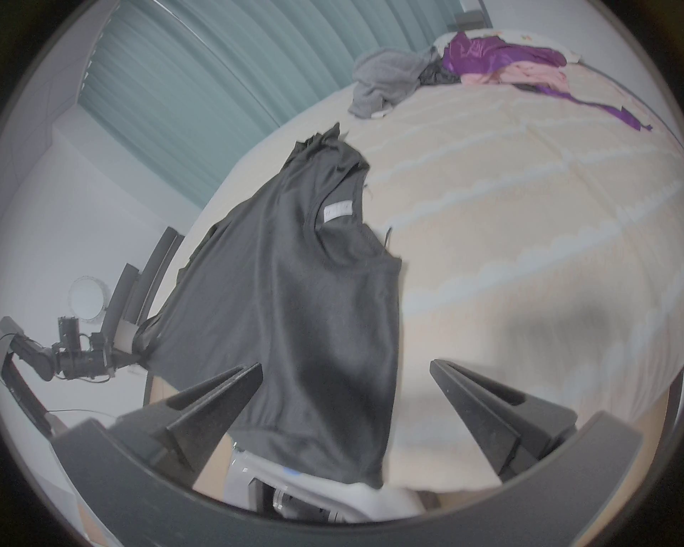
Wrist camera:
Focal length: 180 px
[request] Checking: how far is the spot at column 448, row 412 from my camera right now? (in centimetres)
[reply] around 7.5 centimetres
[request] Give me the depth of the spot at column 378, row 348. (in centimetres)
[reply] around 11.0 centimetres
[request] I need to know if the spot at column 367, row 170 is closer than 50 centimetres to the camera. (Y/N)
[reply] Y
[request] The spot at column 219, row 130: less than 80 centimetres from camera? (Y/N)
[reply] N
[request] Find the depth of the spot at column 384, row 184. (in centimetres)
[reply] around 18.5 centimetres
